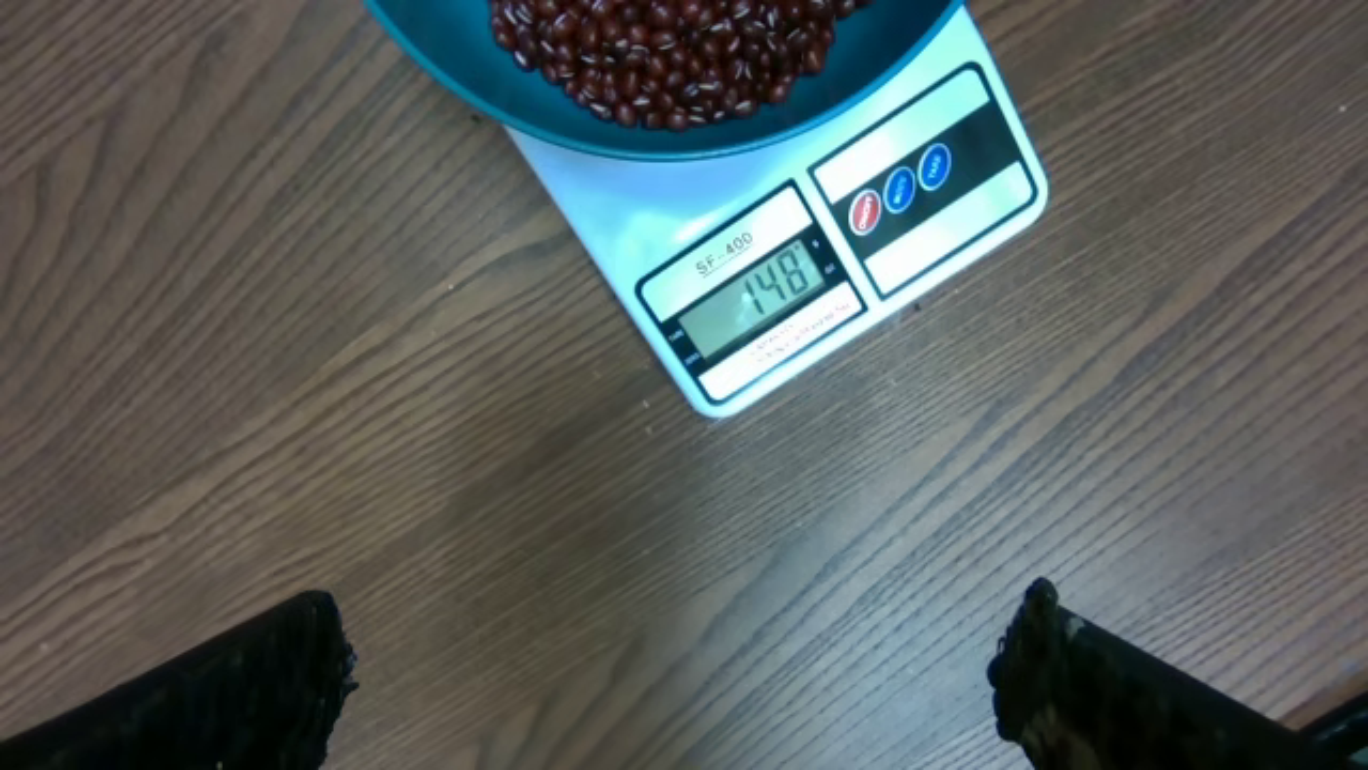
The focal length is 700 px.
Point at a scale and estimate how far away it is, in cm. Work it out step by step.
Position in the image: (766, 247)
Opposite edges: (609, 282), (984, 42)
Apparent size = sqrt((984 - 609)^2 + (282 - 42)^2) = 445 px
Real size: about 15.3 cm
Depth = focal length * real size / apparent size = 700 * 15.3 / 445 = 24.1 cm
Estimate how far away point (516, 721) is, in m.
0.301
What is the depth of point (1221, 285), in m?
0.273
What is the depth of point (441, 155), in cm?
26.1
